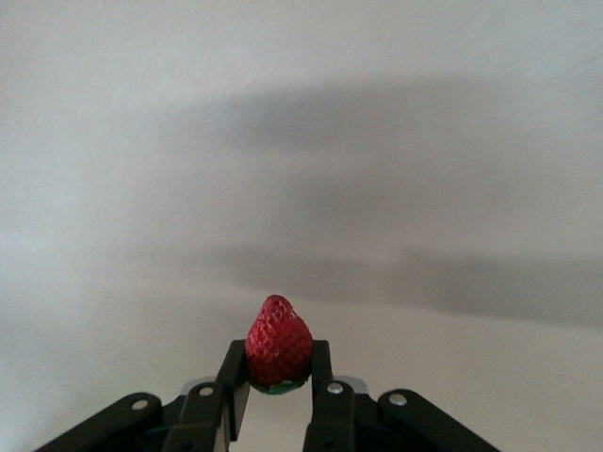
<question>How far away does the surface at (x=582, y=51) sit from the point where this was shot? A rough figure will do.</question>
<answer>The surface at (x=582, y=51) has a depth from the camera of 0.15 m.</answer>
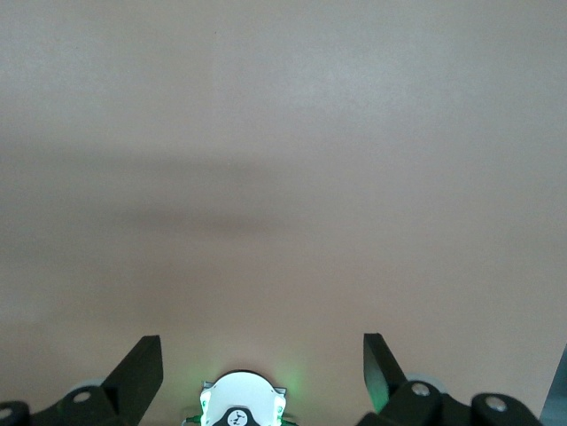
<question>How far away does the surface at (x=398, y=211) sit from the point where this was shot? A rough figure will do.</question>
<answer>The surface at (x=398, y=211) has a depth from the camera of 0.65 m.</answer>
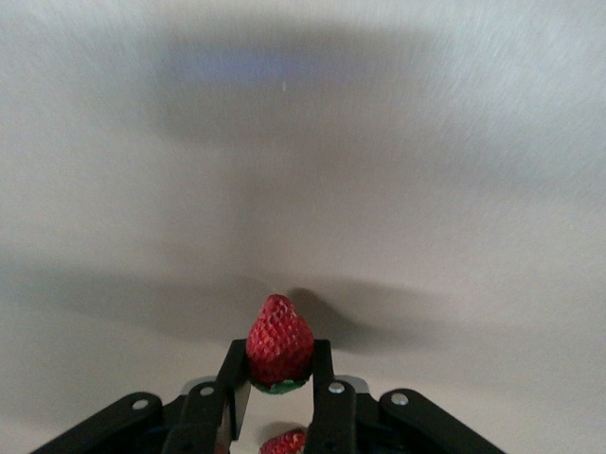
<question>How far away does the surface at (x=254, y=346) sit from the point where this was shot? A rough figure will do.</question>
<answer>The surface at (x=254, y=346) has a depth from the camera of 0.14 m.</answer>
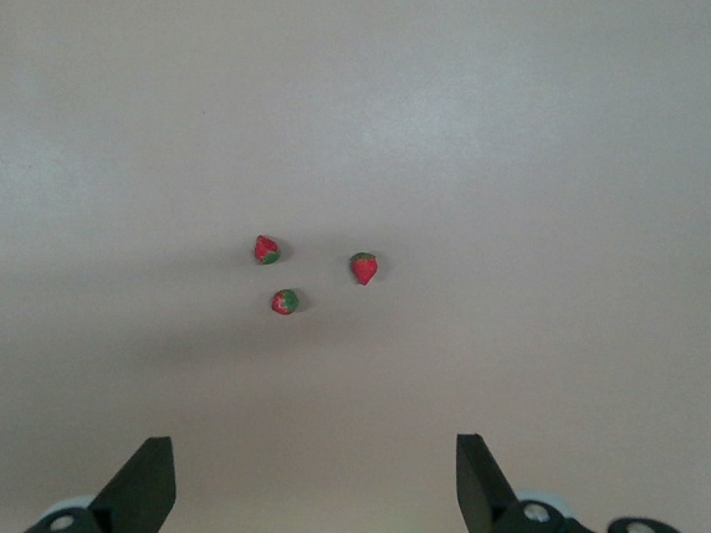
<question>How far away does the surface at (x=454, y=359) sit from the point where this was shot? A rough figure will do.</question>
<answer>The surface at (x=454, y=359) has a depth from the camera of 0.64 m.</answer>
